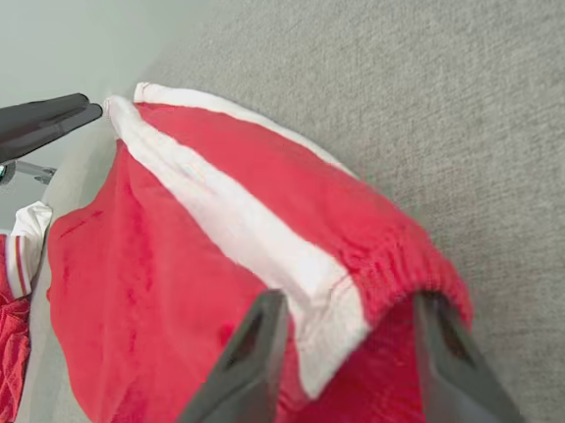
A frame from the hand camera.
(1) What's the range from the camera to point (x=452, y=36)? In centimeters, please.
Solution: The camera sees point (x=452, y=36) at a depth of 15.3 cm.
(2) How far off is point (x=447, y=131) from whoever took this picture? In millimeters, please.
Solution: Measured from the camera, point (x=447, y=131) is 144 mm away.
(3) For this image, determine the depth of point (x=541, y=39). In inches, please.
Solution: The depth of point (x=541, y=39) is 5.0 in.
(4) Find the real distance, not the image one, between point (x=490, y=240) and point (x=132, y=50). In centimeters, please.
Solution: The direct distance between point (x=490, y=240) and point (x=132, y=50) works out to 83.4 cm.
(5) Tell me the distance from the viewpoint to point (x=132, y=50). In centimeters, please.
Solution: Point (x=132, y=50) lies at roughly 85.4 cm from the camera.
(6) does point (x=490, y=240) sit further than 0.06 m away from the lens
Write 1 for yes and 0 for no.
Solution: 1
